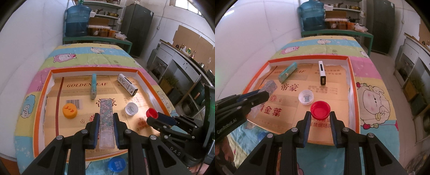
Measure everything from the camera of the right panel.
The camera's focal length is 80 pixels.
If I drew a straight line from the red bottle cap near x=320, y=109 to the floral case near x=269, y=86, how long would it be in inches? Round it.
4 inches
How far away from the viewer does the spot at x=337, y=50 sit in inches? Round it.
13 inches
From the camera, how far is the floral case near x=269, y=86 in inches? Round it.
5 inches
